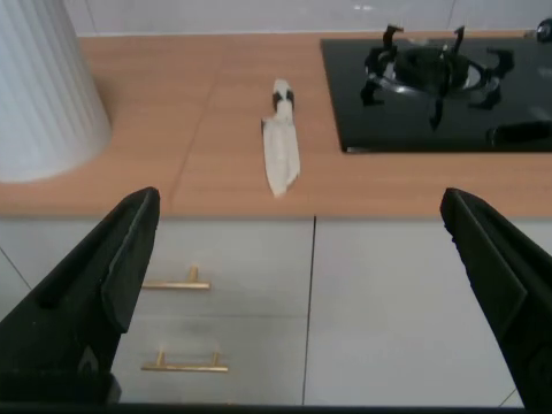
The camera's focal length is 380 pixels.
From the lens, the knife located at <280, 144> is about 43.2 centimeters away.
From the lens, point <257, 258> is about 49.0 centimeters away.
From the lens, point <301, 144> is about 45.4 centimeters away.
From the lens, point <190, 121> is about 50.1 centimeters away.
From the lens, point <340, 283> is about 54.3 centimeters away.
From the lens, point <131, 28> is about 84.2 centimeters away.
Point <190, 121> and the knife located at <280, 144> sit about 14.4 centimeters from each other.
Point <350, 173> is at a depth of 41.3 centimeters.
